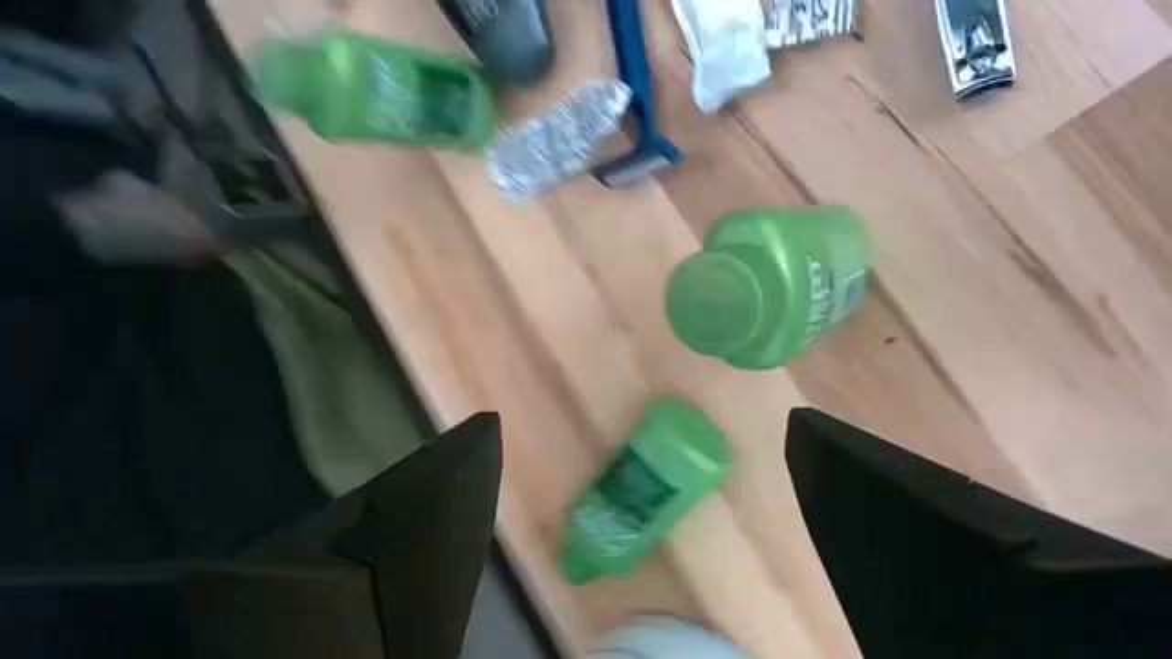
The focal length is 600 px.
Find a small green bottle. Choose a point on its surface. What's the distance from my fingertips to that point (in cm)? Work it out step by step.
Where the fingertips would meet: at (655, 430), depth: about 10.9 cm
Small green bottle: at (372, 90), depth: about 20.8 cm
Forward = object depth - fingertip depth = 20.8 - 10.9 = 9.9 cm
Right of the fingertips: about -9.0 cm
Down from the fingertips: about -10.3 cm
Straight-line distance = sqrt(forward^2 + right^2 + down^2) = sqrt(9.9^2 + (-9.0)^2 + (-10.3)^2) = 16.9 cm
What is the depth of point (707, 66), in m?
0.202
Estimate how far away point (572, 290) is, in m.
0.259
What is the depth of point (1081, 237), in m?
0.160
